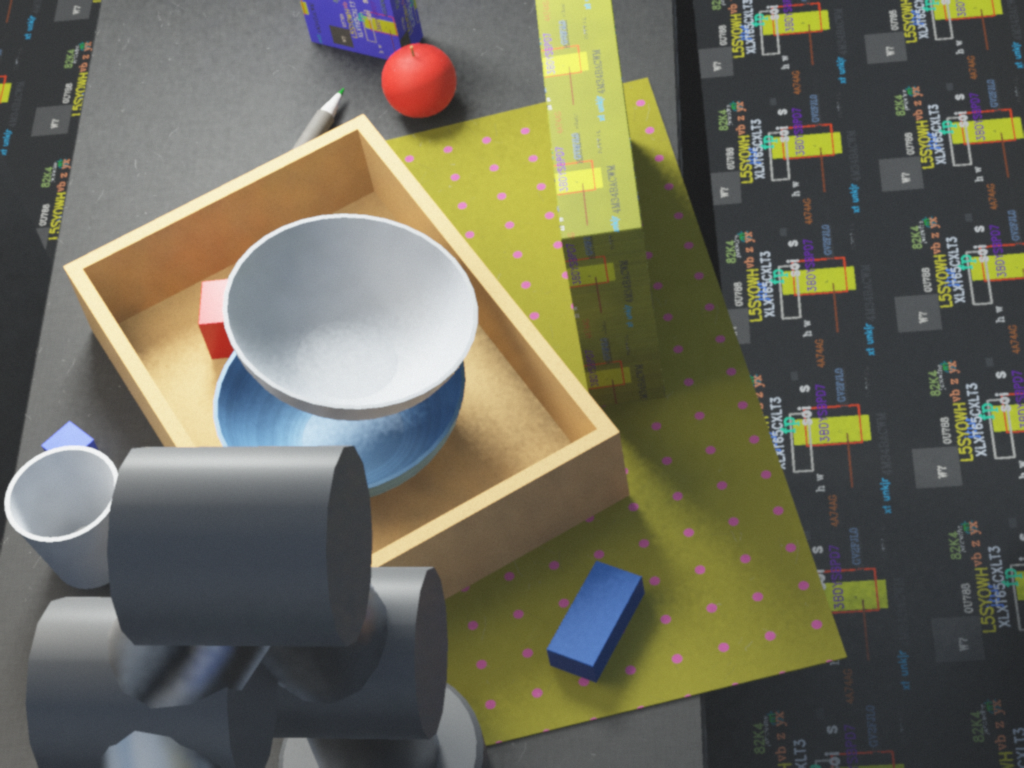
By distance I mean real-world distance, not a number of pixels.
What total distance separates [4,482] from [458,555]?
74.8cm

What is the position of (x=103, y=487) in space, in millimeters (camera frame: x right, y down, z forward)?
(-291, 74, 1628)

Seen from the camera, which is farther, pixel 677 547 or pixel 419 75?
pixel 419 75

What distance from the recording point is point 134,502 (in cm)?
113.3

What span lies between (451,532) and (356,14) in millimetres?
551

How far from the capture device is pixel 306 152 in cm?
176.3

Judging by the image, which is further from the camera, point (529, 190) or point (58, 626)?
point (529, 190)

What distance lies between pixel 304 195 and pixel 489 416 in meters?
0.254

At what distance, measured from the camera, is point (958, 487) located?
2706 mm

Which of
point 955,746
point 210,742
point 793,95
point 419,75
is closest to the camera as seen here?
point 210,742

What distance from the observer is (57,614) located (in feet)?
4.085

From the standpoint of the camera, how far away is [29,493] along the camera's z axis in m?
1.614

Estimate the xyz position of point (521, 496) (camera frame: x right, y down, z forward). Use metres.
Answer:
(0.006, 0.076, 1.548)

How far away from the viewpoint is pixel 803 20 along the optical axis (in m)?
3.224

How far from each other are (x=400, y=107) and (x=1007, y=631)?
1098mm

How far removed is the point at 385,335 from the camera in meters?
1.667

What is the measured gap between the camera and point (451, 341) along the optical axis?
5.364 ft
